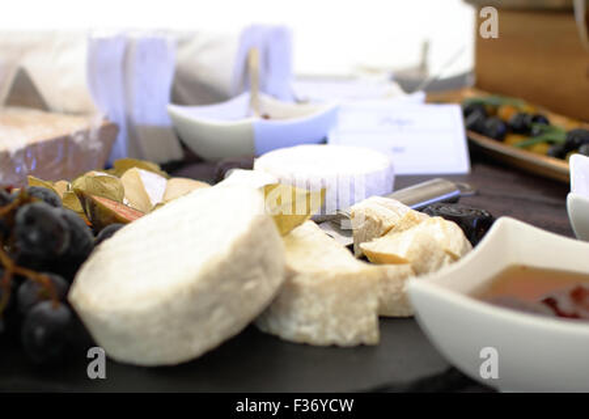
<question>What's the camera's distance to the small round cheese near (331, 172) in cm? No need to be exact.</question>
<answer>63 cm</answer>
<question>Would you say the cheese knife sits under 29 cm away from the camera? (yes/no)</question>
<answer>no</answer>
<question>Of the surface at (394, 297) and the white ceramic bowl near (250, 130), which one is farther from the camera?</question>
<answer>the white ceramic bowl near (250, 130)</answer>
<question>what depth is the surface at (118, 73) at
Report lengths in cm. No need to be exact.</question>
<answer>80 cm</answer>
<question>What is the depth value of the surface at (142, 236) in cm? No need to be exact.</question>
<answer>48 cm</answer>
